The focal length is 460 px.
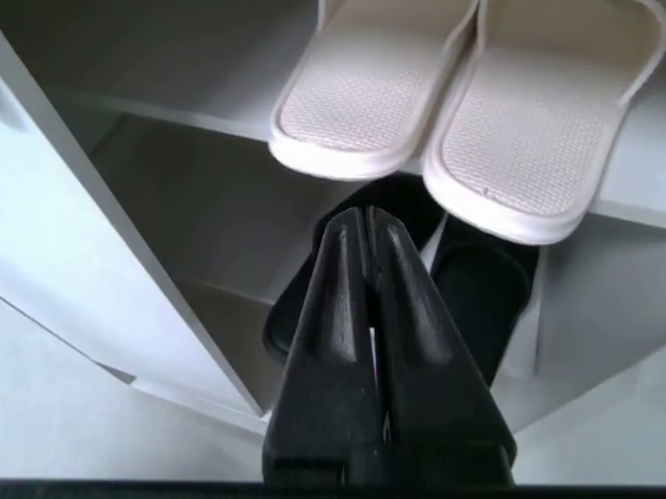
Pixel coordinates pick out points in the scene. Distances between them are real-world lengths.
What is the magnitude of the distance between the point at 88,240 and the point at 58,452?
581 millimetres

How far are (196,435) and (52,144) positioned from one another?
2.046ft

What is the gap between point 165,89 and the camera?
0.309 meters

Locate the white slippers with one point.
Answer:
[473,103]

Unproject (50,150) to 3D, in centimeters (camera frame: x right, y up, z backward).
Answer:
(-17.6, 6.2, -28.0)

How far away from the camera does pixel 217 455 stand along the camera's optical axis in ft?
2.485

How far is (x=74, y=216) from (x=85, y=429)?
58.1 cm

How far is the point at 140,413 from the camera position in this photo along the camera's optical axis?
2.542 ft

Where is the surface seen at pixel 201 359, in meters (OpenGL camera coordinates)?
(-0.162, -0.136, -0.561)

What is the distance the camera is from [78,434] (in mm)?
769

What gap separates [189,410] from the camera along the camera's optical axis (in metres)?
0.779

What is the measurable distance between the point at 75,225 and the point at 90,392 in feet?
1.844

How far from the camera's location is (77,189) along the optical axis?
12.18 inches

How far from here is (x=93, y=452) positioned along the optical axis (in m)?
0.762

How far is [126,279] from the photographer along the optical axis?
42.3 centimetres
